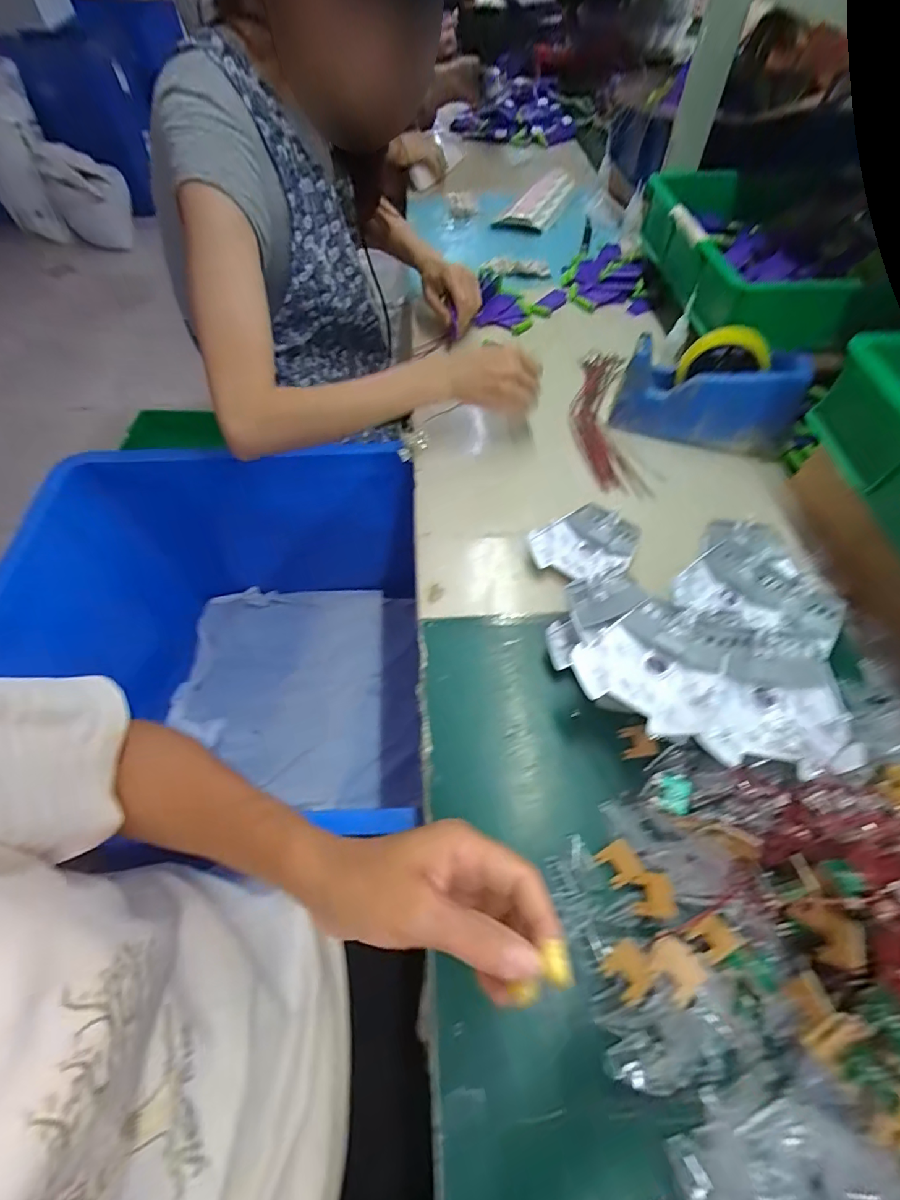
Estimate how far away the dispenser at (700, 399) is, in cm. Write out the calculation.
Opposite edges: (618, 387), (802, 408)
Real size ≈ 21.8 cm
Apparent size = √((802 - 618)² + (408 - 387)²) = 185 px
Focal length ≈ 480 px
Depth = focal length · real size / apparent size = 480 · 21.8 / 185 = 56.6 cm
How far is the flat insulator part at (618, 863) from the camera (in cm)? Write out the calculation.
Opposite edges: (610, 842), (640, 886)
Real size ≈ 3.8 cm
Apparent size = √((640 - 610)² + (886 - 842)²) = 53 px
Depth = focal length · real size / apparent size = 480 · 3.8 / 53 = 34.4 cm
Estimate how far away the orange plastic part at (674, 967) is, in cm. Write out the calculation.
Opposite edges: (655, 940), (696, 997)
Real size ≈ 4.2 cm
Apparent size = √((696 - 655)² + (997 - 940)²) = 70 px
Depth = focal length · real size / apparent size = 480 · 4.2 / 70 = 28.8 cm
